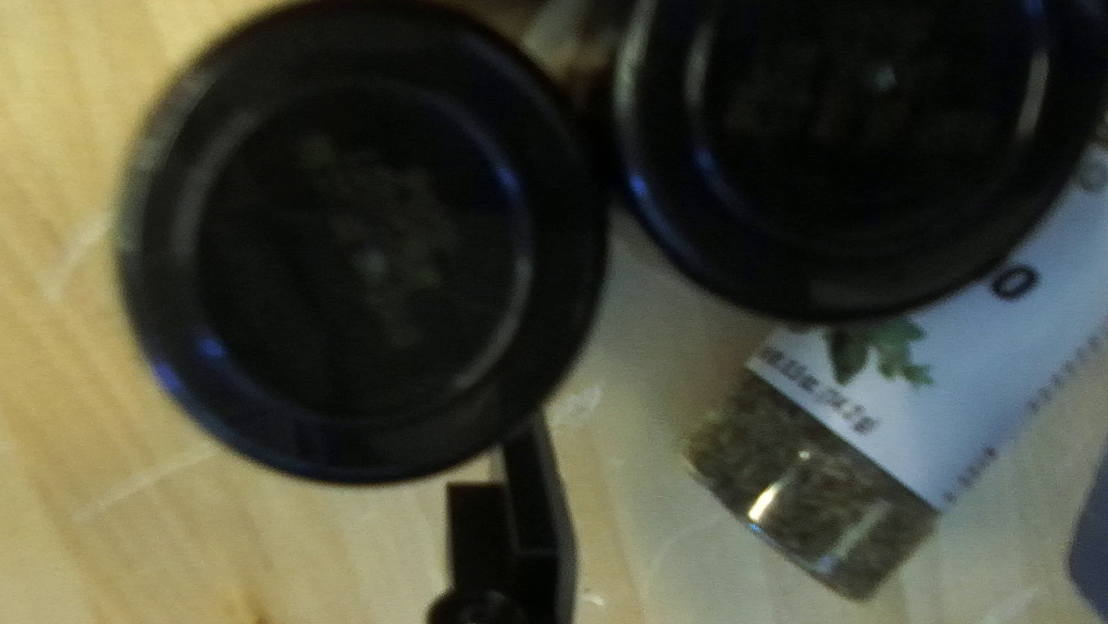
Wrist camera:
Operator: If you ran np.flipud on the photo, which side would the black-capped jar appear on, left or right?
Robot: left
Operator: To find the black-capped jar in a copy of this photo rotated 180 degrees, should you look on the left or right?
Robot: right
